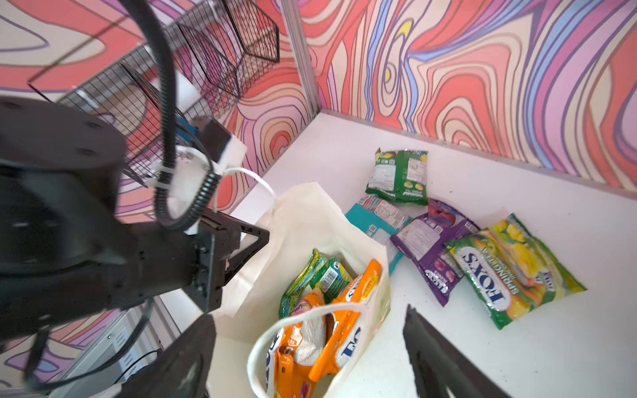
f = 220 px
Could you work out the distance between the dark green pouch at (400, 176) and the spot at pixel (539, 339)?

33.8 cm

Where in the image do you see the teal pouch, and how far from the camera (in centimeters)?

(372, 218), 47.7 cm

Check whether the distance from the camera to the spot at pixel (117, 97) is below 20 cm. Write 1 for yes and 0 for no.

0

Please compute the straight-line distance between the spot at pixel (335, 243) and the yellow-green pouch at (510, 273).

29.0 cm

